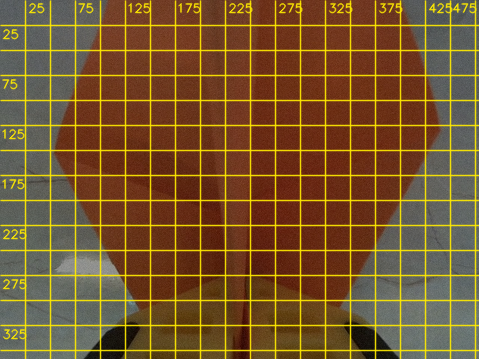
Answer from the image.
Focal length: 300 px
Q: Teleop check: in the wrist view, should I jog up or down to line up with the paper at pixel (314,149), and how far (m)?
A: 0.043 m up.
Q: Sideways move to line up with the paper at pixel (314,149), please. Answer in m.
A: 0.021 m right.
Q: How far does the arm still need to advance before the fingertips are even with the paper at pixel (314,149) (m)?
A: 0.012 m.
